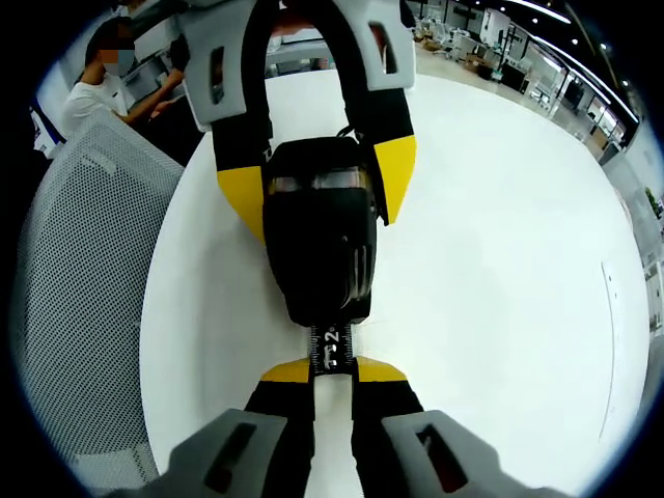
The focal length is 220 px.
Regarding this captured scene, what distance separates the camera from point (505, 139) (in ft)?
0.71

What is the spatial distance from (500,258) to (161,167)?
369mm

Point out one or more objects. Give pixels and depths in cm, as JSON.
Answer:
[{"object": "blade", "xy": [329, 348], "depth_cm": 11.6}]

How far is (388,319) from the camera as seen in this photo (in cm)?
13.3

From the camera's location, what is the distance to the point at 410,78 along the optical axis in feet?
0.21

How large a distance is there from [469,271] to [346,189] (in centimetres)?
12.4

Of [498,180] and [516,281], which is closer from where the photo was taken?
[516,281]

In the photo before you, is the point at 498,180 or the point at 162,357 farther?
the point at 498,180

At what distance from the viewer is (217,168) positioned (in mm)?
80

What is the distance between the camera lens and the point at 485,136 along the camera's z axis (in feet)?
0.70

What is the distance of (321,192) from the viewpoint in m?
0.07

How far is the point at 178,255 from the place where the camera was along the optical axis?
0.16 metres

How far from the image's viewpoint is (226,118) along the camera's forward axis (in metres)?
0.07

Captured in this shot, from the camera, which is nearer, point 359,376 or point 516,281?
point 359,376

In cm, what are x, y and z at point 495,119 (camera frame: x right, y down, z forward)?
(27.4, -23.4, 24.0)

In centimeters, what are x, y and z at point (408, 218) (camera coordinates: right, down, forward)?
(5.7, -3.0, 16.2)

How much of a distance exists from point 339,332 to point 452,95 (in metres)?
0.41

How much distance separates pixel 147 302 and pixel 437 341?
0.777ft
